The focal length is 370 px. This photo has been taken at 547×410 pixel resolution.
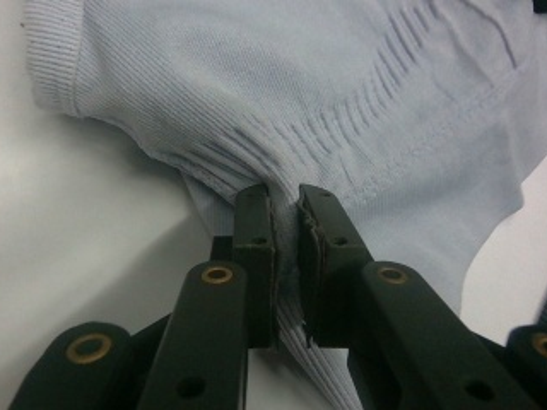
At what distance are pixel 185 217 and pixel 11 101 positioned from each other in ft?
0.233

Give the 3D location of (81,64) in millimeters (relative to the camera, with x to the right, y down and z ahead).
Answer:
(-49, -36, 91)

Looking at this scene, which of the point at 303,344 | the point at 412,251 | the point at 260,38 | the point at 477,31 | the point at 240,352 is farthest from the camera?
the point at 477,31

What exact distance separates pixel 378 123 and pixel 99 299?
0.436 feet

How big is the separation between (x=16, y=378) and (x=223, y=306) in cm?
6.5

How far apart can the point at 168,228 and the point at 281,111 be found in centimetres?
5.7

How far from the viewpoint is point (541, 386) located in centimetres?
5.6

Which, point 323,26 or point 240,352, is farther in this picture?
point 323,26

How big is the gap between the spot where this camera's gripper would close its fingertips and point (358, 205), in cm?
4.0

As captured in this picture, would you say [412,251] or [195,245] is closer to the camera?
[195,245]

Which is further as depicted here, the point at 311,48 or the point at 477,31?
the point at 477,31

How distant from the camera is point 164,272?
11.0cm

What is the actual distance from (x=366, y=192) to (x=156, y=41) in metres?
0.090

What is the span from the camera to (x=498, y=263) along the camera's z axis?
0.574 ft

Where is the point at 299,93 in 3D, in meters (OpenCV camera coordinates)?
(0.010, -0.043, 0.143)

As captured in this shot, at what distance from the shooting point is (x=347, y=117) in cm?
16.1

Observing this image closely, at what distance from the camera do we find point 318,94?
152 millimetres

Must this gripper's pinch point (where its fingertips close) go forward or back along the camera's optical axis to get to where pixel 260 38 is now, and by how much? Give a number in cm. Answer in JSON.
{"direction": "forward", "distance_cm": 2.3}

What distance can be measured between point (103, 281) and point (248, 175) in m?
0.051

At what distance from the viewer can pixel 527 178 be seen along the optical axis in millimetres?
205

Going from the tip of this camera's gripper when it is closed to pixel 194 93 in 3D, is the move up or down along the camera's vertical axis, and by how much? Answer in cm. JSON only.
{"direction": "up", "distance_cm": 3.7}

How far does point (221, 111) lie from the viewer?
9.8 centimetres

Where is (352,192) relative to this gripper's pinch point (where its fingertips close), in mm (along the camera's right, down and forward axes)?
(27, -12, 25)

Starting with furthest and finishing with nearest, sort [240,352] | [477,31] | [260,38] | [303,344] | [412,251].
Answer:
[477,31] → [412,251] → [260,38] → [303,344] → [240,352]

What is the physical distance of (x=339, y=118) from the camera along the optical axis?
157 millimetres

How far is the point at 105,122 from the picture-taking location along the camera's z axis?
0.399 ft

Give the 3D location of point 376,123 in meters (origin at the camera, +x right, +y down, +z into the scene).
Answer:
(0.046, -0.036, 0.168)
